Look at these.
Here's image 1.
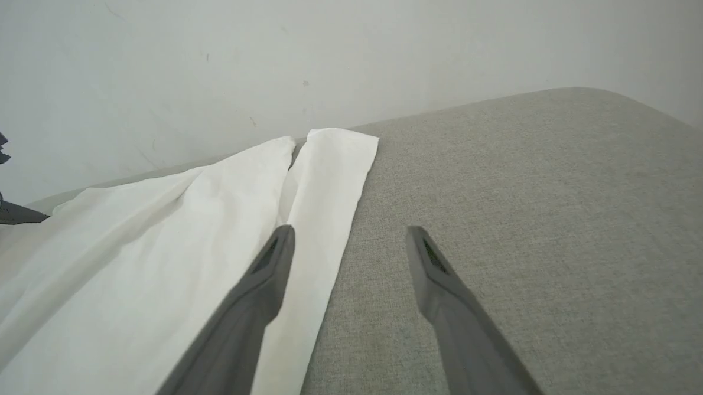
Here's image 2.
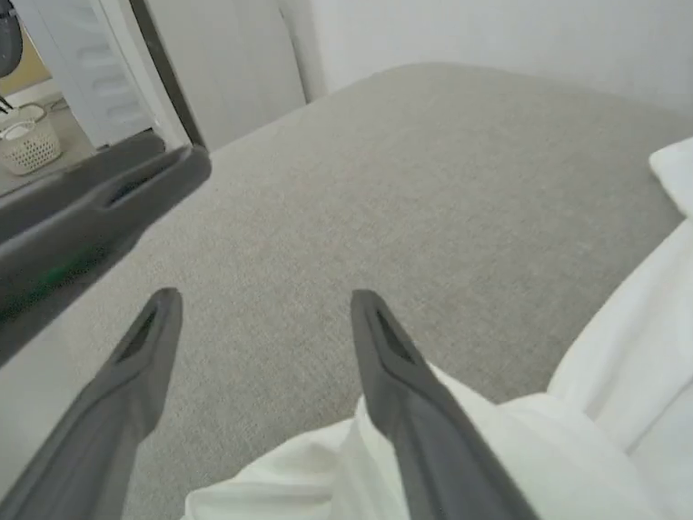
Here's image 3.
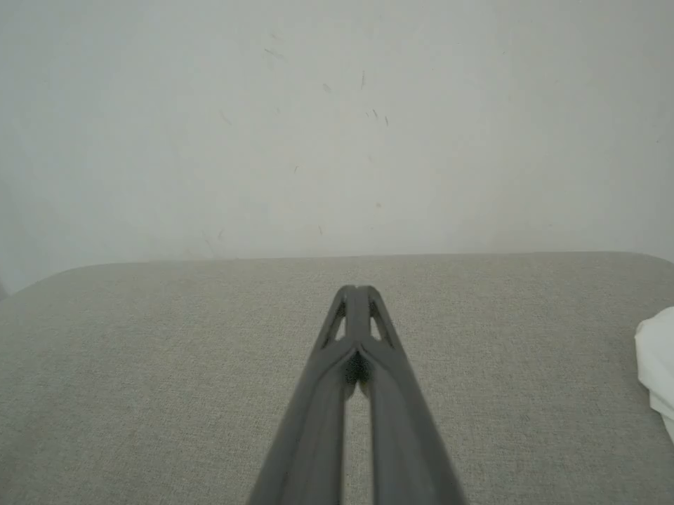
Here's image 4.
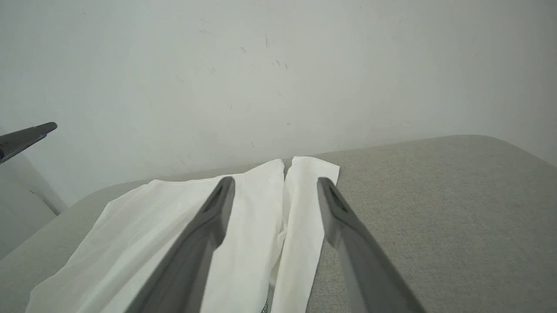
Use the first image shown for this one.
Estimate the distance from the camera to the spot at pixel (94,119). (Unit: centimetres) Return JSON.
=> {"value_cm": 56.9}
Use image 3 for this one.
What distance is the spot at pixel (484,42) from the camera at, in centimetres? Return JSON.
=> {"value_cm": 50.0}
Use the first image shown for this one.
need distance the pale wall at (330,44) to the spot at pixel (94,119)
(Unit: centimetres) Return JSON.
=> {"value_cm": 49.8}
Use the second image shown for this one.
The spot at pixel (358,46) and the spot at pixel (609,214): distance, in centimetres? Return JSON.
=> {"value_cm": 68.9}
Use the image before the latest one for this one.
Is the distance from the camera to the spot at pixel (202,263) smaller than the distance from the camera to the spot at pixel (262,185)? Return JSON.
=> {"value": true}
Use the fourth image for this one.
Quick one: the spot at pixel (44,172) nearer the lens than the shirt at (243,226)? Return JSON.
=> {"value": false}
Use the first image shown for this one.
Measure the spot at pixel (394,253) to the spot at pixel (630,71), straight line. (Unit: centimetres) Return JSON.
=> {"value_cm": 61.7}
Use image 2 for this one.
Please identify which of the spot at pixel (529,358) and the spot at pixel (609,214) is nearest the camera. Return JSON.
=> {"value": "spot at pixel (529,358)"}
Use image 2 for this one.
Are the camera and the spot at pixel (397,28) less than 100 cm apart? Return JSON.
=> {"value": true}
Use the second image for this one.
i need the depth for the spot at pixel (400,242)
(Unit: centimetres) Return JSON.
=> {"value_cm": 27.4}
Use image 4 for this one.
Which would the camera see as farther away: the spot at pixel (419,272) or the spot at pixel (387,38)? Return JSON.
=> {"value": "spot at pixel (387,38)"}
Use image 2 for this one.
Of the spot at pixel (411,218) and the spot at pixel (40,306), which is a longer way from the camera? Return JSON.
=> {"value": "spot at pixel (411,218)"}
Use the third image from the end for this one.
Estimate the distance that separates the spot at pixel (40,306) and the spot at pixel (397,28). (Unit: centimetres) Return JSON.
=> {"value_cm": 75.9}
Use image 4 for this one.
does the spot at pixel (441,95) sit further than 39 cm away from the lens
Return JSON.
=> {"value": true}
